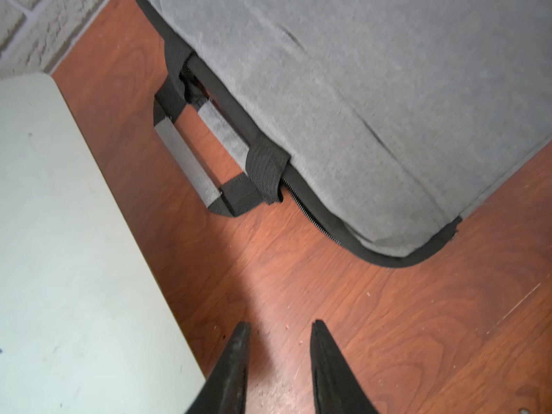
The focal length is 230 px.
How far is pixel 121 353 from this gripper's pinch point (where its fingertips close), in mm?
114

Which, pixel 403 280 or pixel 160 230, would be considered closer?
pixel 403 280

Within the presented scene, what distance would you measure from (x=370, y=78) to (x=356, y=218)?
105 mm

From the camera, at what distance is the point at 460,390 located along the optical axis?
0.571 ft

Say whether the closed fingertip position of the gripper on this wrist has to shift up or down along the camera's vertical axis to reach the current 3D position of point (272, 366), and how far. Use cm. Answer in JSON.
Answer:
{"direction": "down", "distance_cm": 8.4}

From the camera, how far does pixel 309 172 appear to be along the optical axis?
0.603 feet

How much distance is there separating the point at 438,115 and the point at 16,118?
0.30m

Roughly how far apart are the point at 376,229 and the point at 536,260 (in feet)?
0.42

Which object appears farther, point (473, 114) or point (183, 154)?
point (183, 154)

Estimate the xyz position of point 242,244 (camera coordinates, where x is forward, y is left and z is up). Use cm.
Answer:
(22.6, 3.2, -3.3)

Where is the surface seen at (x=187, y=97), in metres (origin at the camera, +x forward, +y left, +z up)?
(0.238, 0.089, 0.103)

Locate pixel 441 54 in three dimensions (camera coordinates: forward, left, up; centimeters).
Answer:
(17.1, -12.7, 10.9)

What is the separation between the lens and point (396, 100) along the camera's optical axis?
17.6 centimetres

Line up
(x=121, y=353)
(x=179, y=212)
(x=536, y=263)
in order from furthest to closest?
(x=179, y=212) > (x=536, y=263) > (x=121, y=353)

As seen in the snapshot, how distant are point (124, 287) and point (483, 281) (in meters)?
0.26

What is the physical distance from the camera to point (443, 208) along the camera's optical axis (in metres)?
0.16

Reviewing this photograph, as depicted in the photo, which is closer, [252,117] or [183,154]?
[252,117]

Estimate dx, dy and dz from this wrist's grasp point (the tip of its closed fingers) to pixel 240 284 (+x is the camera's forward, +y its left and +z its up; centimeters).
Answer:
(12.8, 3.9, -1.9)

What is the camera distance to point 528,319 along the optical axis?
0.546 ft

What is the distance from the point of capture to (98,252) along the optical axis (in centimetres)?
15.5

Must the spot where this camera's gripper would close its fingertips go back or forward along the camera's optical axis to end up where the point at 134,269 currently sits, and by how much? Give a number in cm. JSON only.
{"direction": "forward", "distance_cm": 6.1}

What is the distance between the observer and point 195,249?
23.8 centimetres

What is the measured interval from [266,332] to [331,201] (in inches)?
5.02

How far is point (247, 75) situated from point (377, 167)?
133mm

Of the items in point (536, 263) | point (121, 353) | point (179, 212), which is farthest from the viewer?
point (179, 212)

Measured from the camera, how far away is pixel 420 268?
0.612 ft

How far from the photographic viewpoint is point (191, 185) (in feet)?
0.80
